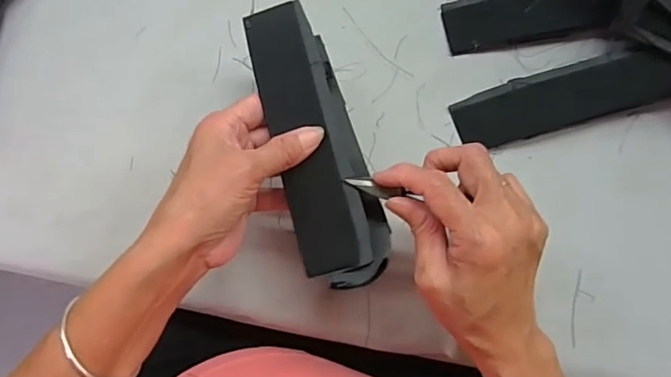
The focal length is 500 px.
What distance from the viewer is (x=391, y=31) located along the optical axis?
0.411 metres

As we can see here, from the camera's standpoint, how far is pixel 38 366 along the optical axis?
266 mm

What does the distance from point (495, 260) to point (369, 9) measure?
245 mm

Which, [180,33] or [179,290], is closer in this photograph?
[179,290]

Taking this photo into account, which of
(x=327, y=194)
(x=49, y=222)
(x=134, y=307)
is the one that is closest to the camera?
(x=134, y=307)

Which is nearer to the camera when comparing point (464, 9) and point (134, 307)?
point (134, 307)

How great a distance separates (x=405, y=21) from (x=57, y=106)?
295mm

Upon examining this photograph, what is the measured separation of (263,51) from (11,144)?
0.225 meters

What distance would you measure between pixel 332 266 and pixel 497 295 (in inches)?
3.81

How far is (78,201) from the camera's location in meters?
0.385

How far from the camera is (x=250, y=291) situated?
1.271ft

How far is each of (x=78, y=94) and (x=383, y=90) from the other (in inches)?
9.80

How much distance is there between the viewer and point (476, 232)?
271 millimetres

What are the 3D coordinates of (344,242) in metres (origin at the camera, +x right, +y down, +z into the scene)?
(0.005, 0.033, 0.313)

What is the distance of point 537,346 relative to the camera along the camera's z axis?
30.4cm

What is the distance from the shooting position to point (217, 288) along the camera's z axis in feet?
1.271

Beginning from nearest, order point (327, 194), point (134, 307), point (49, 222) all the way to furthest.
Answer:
point (134, 307) → point (327, 194) → point (49, 222)

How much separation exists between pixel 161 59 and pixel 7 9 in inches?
5.29

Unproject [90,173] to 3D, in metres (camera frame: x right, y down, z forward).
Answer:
(-0.194, -0.013, 0.386)

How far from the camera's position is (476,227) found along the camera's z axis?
27.1 cm

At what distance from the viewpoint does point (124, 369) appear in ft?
0.958

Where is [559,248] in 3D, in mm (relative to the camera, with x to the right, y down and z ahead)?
(175, 46, 400)

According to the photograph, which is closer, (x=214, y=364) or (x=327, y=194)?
(x=327, y=194)
